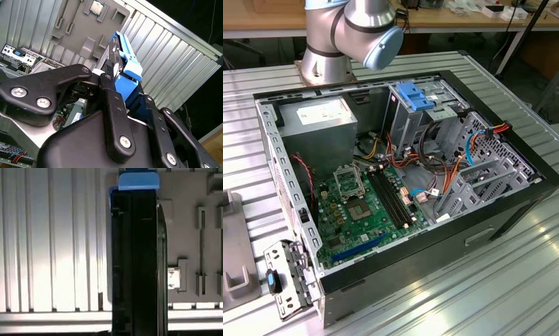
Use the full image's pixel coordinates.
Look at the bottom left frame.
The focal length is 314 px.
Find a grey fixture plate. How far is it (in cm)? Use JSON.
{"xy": [195, 237], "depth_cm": 52.0}
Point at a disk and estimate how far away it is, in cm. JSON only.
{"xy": [135, 269], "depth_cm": 13.1}
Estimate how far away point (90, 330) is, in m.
0.53
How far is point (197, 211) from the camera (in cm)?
50.2
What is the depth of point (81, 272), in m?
0.53
